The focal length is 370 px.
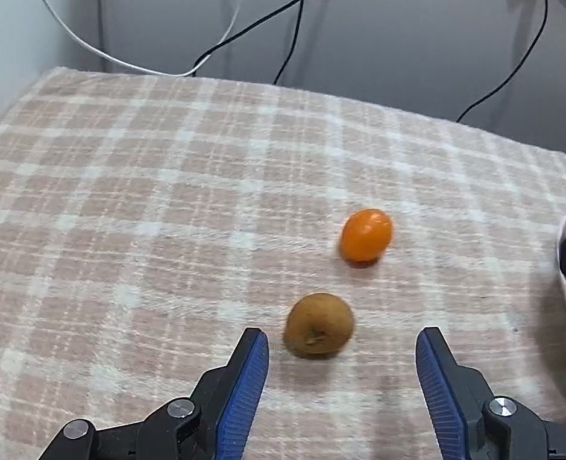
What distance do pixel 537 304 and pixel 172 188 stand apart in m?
0.225

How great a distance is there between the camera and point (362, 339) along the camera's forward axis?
157mm

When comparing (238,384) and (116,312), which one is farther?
(116,312)

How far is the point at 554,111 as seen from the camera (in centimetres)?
43.0

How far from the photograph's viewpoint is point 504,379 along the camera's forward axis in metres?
0.148

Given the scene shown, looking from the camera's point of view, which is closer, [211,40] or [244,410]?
[244,410]

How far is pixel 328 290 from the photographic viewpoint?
0.172 m

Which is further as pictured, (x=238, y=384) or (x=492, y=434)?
(x=238, y=384)

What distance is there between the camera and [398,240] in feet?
0.650

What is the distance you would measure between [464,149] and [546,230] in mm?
96

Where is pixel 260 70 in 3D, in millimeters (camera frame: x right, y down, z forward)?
(-33, -196, 428)

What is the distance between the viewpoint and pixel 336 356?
150 mm

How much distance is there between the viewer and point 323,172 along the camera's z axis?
0.735 feet

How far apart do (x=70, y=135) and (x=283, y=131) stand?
148mm

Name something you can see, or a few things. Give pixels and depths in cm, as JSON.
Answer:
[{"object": "brown kiwi", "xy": [319, 324], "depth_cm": 14.0}, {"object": "small orange mandarin", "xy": [365, 234], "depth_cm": 17.5}, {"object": "checked tablecloth", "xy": [111, 214], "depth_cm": 18.1}]

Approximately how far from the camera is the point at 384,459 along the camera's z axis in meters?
0.120

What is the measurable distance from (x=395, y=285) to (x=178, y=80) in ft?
0.735

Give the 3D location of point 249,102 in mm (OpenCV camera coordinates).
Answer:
(-27, -94, 264)
